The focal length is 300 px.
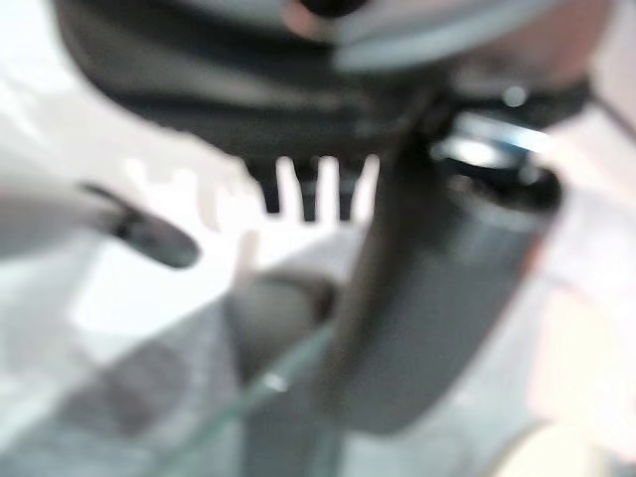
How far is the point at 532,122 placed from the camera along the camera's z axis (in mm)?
56

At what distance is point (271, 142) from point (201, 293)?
1.453 feet

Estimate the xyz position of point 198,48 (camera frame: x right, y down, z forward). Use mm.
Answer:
(-17, -25, 38)

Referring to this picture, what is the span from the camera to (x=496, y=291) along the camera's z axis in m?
0.061

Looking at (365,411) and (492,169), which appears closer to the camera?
(492,169)

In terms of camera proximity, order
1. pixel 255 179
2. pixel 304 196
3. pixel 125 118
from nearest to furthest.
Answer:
1. pixel 255 179
2. pixel 304 196
3. pixel 125 118

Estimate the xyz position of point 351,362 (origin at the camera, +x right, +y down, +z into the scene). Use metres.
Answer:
(0.006, 0.032, 0.086)

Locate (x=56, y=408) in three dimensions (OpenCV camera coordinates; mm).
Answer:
(-349, 201, 379)

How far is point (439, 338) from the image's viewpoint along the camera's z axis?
0.224 feet

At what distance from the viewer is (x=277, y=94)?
45 millimetres

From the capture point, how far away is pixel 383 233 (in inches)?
2.71

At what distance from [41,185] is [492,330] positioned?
0.300 m

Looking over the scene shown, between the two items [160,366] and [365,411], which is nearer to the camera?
[365,411]

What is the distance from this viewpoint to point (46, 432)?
374 millimetres

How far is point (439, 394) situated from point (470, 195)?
56mm

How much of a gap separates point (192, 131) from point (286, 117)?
0.066ft

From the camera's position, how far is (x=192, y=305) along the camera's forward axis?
449 mm

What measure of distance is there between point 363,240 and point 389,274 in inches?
0.57

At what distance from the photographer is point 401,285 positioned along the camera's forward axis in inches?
2.52

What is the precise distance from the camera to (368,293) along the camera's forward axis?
0.244ft

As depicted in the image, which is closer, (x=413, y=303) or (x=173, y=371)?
(x=413, y=303)

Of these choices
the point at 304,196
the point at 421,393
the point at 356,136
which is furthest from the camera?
the point at 304,196
